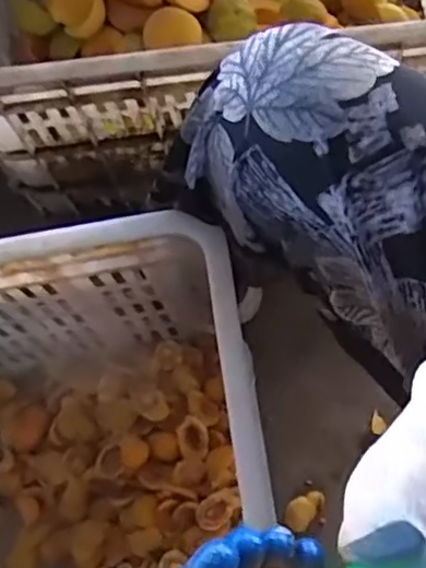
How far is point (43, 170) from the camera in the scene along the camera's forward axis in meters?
0.708

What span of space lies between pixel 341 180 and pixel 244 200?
0.205 feet

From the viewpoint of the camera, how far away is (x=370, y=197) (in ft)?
1.086

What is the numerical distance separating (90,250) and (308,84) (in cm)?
23.1

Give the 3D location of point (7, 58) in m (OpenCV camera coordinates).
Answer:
(-0.210, -0.233, 0.725)

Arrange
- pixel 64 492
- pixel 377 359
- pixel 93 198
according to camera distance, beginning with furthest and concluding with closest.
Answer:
pixel 93 198 > pixel 64 492 > pixel 377 359

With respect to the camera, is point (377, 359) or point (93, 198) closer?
point (377, 359)

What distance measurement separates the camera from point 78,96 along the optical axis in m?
0.595

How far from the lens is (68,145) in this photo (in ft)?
2.202

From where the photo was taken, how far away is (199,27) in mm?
714

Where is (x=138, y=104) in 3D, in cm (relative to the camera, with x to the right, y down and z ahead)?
(-6.6, -16.2, 61.8)

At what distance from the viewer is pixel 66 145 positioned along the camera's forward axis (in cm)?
67.0

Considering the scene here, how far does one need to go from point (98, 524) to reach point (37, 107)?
0.390 m

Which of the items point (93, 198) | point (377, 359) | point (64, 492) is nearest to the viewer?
point (377, 359)

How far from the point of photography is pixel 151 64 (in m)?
0.549

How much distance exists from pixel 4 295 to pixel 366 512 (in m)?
0.378

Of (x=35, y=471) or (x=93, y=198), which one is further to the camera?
(x=93, y=198)

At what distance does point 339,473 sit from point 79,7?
0.550 m

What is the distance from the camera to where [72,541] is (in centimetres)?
66.6

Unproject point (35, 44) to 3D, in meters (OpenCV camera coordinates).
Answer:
(-0.185, -0.254, 0.738)

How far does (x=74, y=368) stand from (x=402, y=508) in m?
0.496

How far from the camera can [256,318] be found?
715 mm
